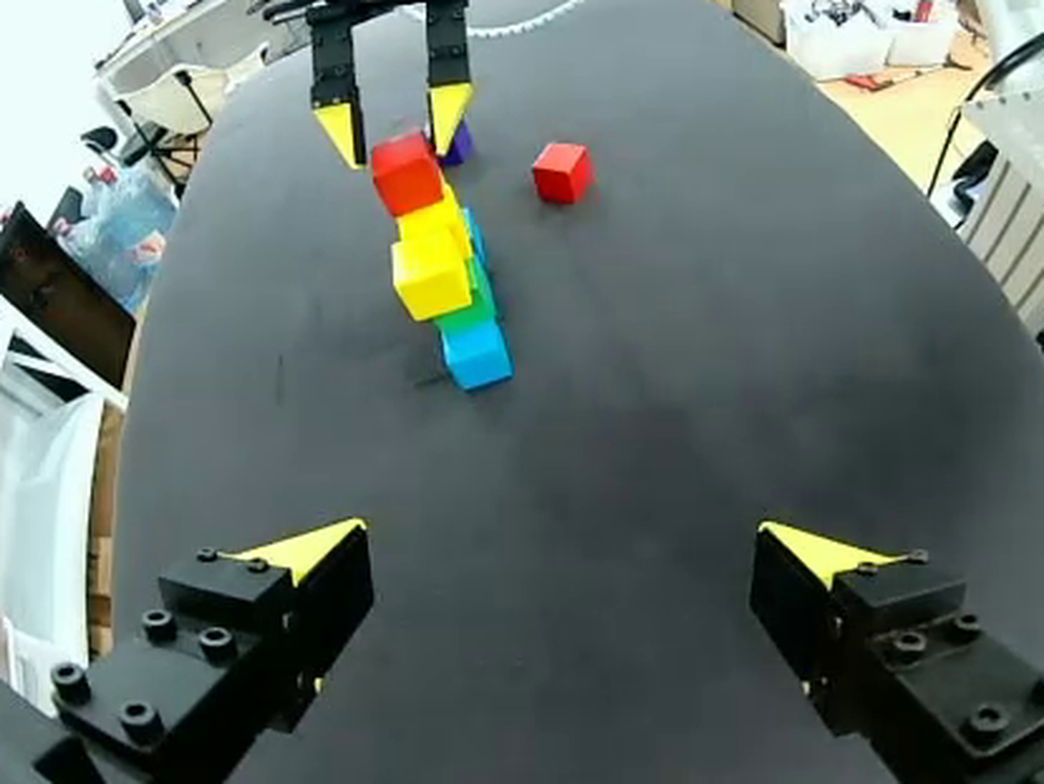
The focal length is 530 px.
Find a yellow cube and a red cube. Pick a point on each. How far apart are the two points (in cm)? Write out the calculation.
Yellow cube: pixel (429, 273), depth ≈ 24.3 cm
Red cube: pixel (409, 180), depth ≈ 25.0 cm
Difference in the image plane ≈ 5.0 cm
Depth difference = 25.0 − 24.3 = 0.7 cm
Straight-line distance = √(difference in the image plane² + depth difference²) = √(5.0² + 0.7²) = 5.0 cm
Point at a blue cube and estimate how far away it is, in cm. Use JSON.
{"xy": [475, 351], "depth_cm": 28.6}
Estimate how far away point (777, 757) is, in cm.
17.4
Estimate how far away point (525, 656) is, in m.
0.225
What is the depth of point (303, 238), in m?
0.416
